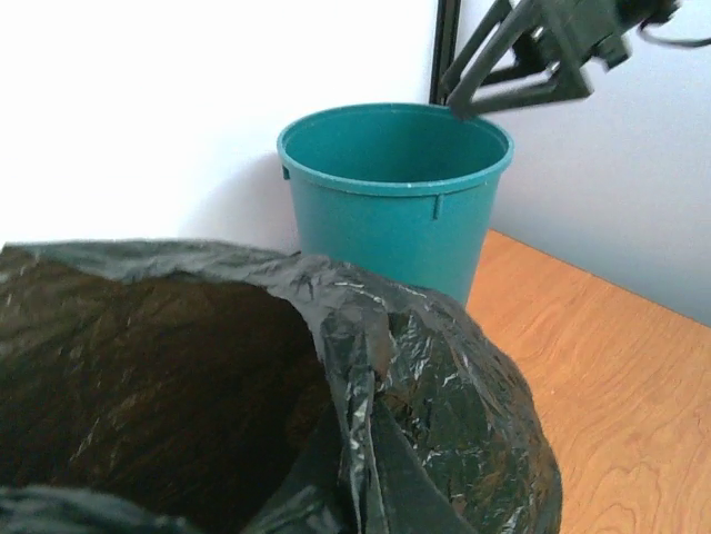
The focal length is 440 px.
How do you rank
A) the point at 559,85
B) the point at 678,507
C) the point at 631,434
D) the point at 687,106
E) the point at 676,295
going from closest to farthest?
the point at 559,85
the point at 678,507
the point at 631,434
the point at 687,106
the point at 676,295

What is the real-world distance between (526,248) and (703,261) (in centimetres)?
25.2

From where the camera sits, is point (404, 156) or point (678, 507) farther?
point (404, 156)

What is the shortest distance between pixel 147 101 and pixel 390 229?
34.6 centimetres

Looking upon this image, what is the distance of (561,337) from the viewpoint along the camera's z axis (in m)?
0.59

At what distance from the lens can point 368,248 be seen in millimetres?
412

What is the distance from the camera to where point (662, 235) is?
659 mm

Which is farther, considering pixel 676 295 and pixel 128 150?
pixel 676 295

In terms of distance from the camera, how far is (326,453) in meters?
0.07

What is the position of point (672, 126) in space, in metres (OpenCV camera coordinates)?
(0.444, -0.196, 0.594)

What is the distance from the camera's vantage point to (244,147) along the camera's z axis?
2.066 feet

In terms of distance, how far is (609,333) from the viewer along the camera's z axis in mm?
598

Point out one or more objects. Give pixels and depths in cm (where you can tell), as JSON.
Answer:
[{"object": "trash bin", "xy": [389, 223], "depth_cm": 38.9}, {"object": "trash bag", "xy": [444, 413]}]

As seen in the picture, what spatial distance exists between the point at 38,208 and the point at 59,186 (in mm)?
34

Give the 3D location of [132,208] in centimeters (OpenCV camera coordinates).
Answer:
(-28.5, -7.8, 56.1)

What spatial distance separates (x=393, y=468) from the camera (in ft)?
0.20

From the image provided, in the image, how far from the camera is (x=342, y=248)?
1.394 ft

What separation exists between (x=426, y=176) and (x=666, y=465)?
420 mm
